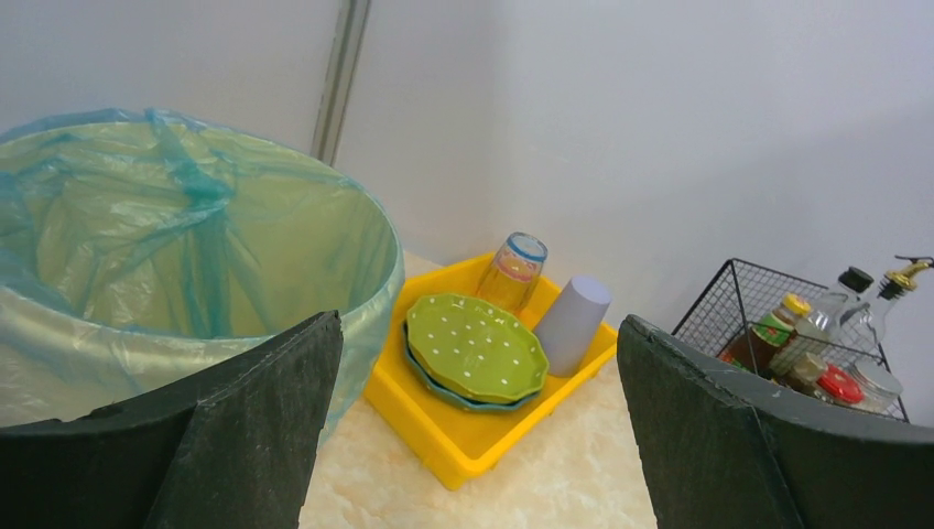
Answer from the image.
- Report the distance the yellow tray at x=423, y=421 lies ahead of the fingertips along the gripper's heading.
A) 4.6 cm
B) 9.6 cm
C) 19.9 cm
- B
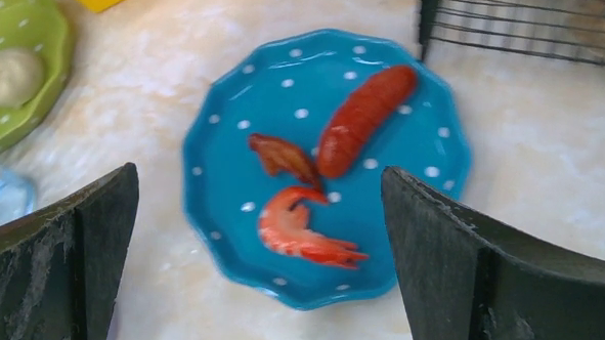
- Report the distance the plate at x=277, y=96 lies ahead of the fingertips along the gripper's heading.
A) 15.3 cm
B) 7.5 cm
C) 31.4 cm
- A
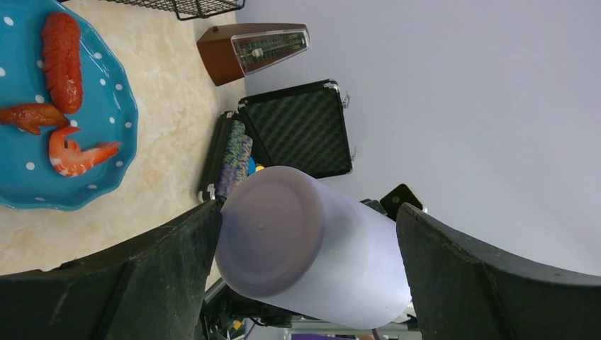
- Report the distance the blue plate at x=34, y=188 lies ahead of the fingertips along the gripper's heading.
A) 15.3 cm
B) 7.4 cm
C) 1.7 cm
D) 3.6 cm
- B
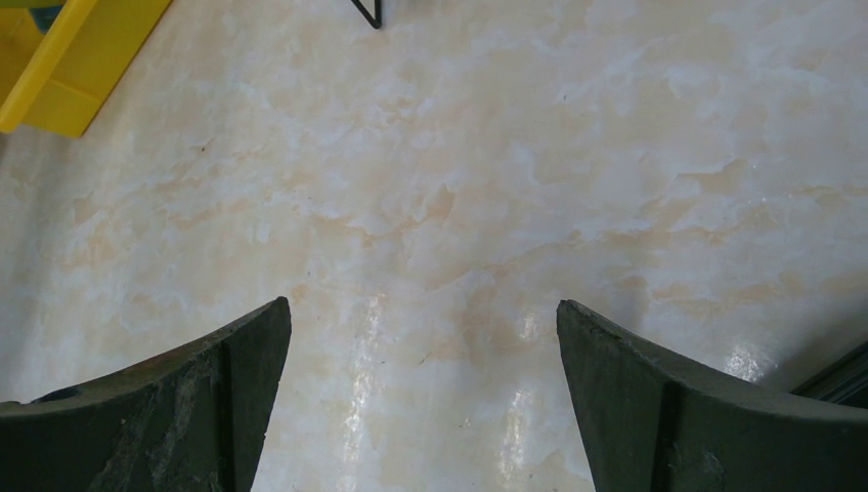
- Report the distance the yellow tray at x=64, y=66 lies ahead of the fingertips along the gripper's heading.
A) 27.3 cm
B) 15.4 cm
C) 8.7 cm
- A
